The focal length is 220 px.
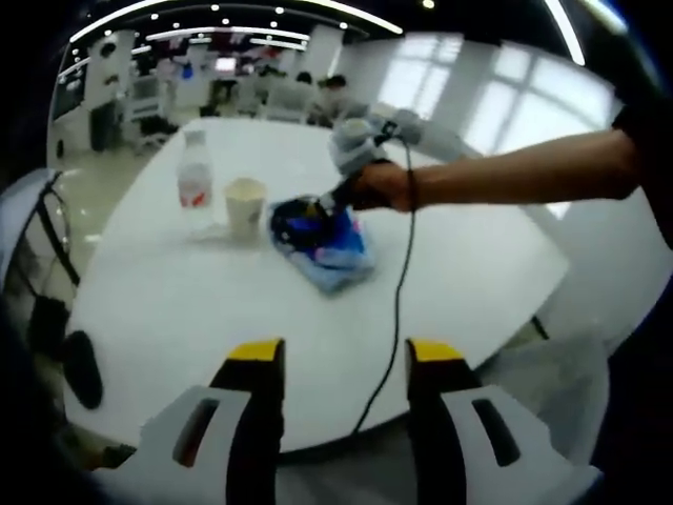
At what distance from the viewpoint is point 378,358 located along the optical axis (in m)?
0.26

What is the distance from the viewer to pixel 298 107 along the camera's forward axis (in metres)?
2.04

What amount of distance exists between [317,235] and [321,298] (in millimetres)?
105

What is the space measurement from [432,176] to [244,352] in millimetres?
301

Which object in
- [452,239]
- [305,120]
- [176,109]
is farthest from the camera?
[176,109]

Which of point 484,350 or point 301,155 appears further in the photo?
point 301,155

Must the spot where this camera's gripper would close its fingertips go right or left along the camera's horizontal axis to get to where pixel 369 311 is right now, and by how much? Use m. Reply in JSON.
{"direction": "right", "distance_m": 0.039}

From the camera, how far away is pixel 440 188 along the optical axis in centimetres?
28.4

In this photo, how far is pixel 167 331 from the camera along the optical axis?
0.19 m

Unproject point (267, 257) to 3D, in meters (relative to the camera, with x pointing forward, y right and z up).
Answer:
(0.331, -0.118, -0.014)

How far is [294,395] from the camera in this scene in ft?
0.65

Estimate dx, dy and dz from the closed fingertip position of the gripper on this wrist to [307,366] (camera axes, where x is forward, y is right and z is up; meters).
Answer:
(0.104, -0.039, -0.086)

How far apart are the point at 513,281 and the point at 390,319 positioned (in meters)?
0.48

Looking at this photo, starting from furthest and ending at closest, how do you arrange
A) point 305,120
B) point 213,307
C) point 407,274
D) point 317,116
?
point 317,116 > point 305,120 > point 407,274 > point 213,307

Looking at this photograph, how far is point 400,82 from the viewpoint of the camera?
3317 millimetres

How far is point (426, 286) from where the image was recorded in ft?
1.28

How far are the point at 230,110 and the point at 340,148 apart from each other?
3.17m

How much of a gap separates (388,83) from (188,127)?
4.37m

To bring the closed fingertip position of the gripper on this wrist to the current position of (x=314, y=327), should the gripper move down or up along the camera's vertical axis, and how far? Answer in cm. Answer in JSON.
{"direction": "down", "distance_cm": 5.1}

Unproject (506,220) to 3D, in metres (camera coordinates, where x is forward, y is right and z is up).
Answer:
(0.983, 0.886, 0.150)

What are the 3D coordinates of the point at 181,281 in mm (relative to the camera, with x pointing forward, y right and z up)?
(245, -224, -46)

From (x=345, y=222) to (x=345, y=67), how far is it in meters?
6.70

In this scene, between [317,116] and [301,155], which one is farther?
[317,116]

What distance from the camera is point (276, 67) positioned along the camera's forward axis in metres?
4.11

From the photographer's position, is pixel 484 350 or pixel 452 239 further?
pixel 452 239

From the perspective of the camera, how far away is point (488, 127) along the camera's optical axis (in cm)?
206.5

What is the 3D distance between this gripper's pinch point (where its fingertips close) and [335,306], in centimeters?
18.3
